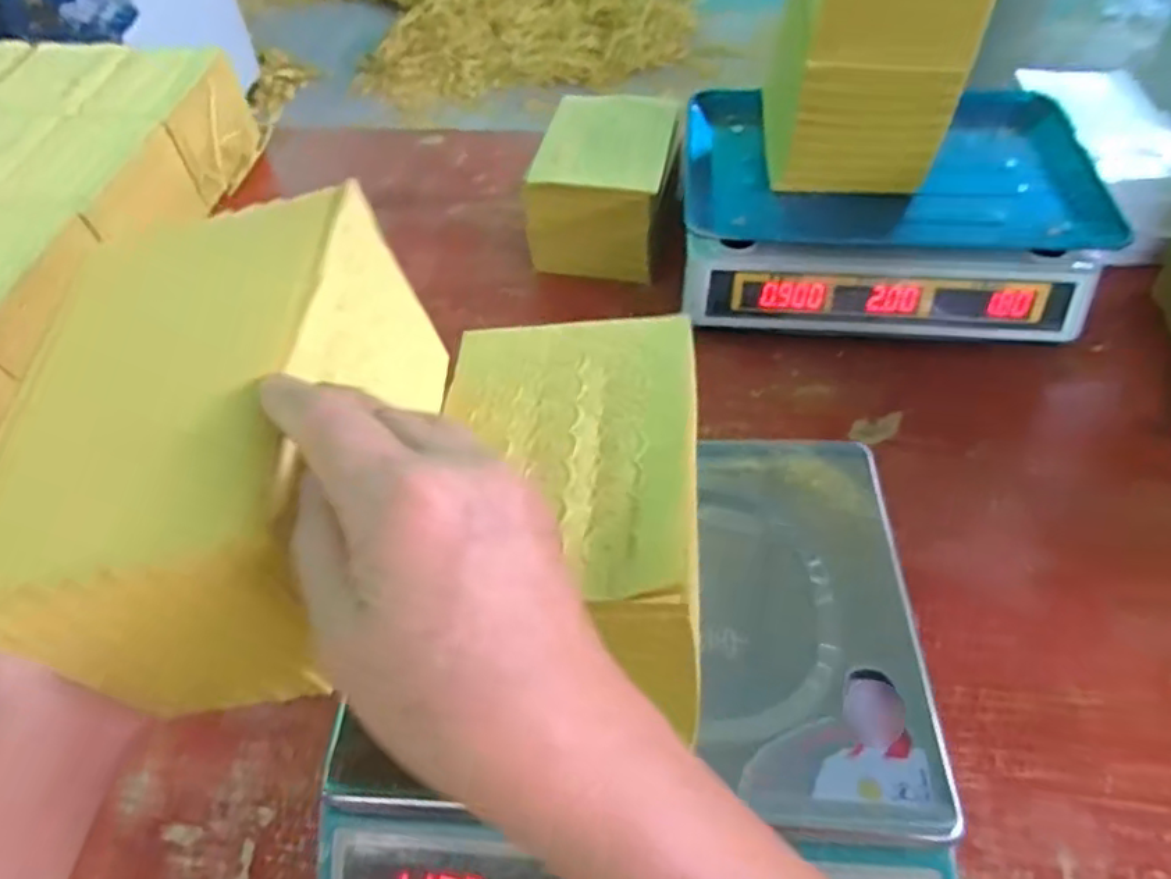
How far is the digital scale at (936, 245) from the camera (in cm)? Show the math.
Edges: (681, 214), (1132, 231)
Physical span ~ 40.3 cm
Span in pixels = sqrt((1132 - 681)**2 + (231 - 214)**2) = 451 px
Focal length ~ 800 px
Depth = focal length * physical span / span in pixels = 800 * 40.3 / 451 = 71.5 cm
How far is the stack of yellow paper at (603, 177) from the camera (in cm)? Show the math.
Edges: (603, 95), (603, 279)
Physical span ~ 17.7 cm
Span in pixels = 279 - 95 = 184 px
Depth = focal length * physical span / span in pixels = 800 * 17.7 / 184 = 77.0 cm
